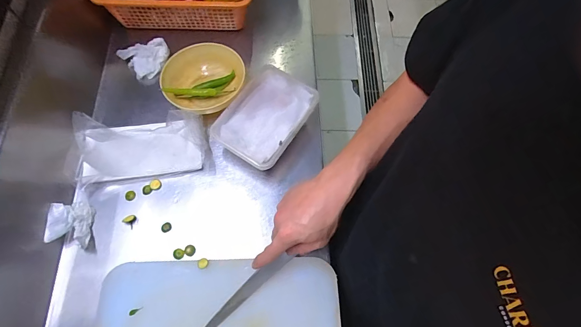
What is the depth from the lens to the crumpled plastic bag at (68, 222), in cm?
47.6
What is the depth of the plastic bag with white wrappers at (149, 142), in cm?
51.3
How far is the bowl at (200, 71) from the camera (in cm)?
58.2
